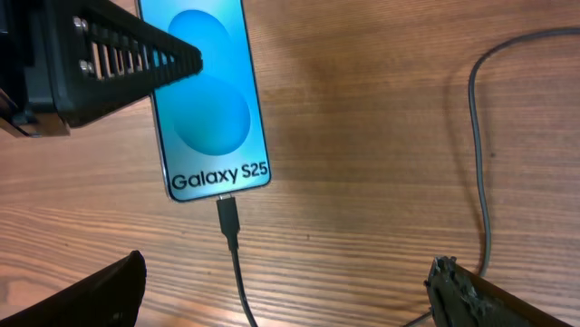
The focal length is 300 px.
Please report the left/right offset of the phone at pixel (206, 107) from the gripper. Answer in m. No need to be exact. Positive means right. -0.05
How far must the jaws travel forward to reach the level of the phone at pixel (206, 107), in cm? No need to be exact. 11
